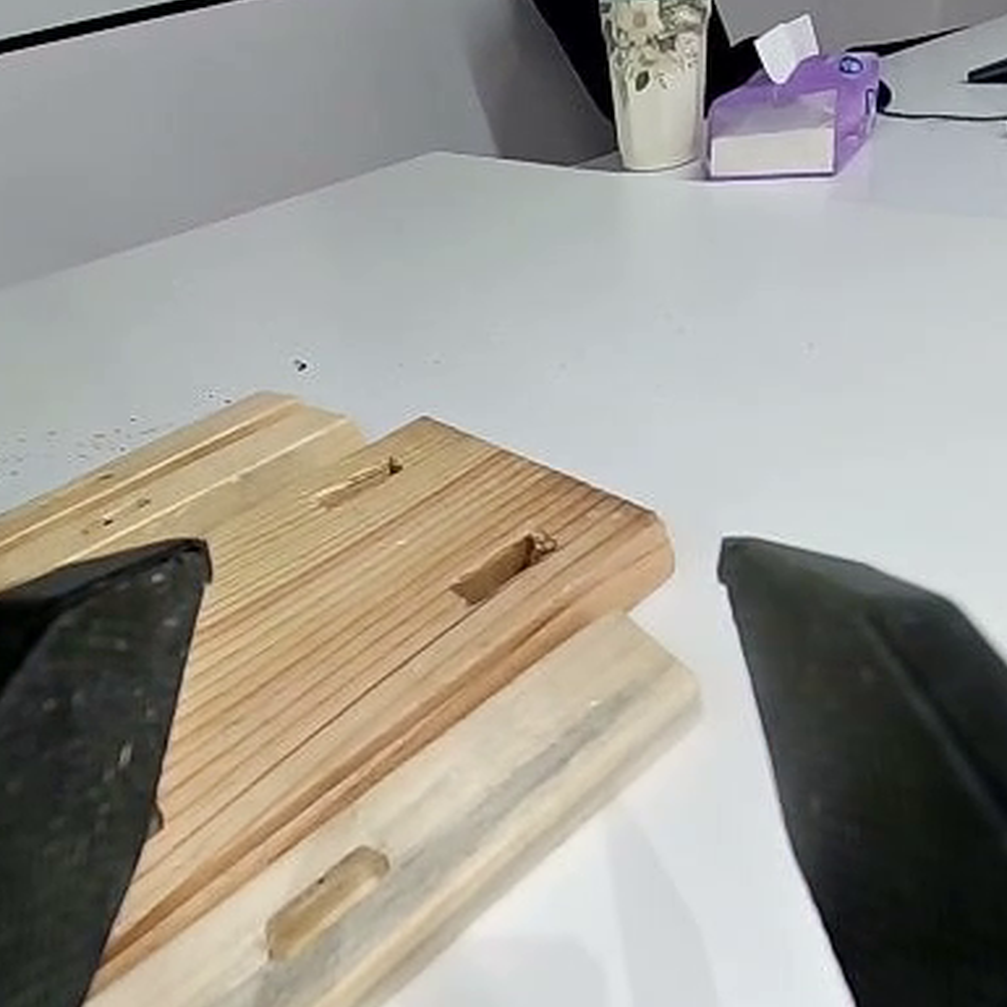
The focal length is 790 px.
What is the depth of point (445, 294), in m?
0.529
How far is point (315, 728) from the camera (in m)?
0.209
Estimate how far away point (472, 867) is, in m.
0.177
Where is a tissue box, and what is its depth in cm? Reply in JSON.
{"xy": [801, 126], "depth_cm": 58.2}
